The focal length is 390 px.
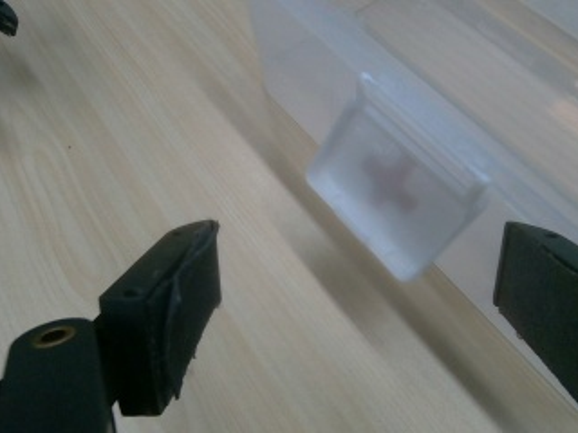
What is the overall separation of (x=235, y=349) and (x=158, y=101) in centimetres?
17.5

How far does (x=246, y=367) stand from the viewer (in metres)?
0.20

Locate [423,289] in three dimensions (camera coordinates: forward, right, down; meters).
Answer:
(0.206, 0.073, 0.039)

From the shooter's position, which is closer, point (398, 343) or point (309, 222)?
point (398, 343)

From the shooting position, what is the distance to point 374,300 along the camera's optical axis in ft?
0.68

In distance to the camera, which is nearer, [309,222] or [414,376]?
[414,376]

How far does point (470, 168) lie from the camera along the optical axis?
124 millimetres

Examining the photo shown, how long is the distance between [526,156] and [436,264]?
0.10 meters

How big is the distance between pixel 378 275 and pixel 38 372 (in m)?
0.17

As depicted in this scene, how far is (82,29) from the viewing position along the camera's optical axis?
1.018ft

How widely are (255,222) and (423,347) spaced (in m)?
0.11

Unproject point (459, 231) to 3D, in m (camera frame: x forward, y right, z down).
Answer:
(0.144, 0.065, 0.006)

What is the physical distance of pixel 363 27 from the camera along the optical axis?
0.965 feet

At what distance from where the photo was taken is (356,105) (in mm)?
155

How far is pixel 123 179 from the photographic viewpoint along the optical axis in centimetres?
24.9

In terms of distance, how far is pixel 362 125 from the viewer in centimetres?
15.8

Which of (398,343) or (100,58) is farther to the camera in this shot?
(100,58)

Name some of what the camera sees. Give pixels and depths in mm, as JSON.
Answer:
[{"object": "latch", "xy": [400, 193], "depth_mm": 157}]
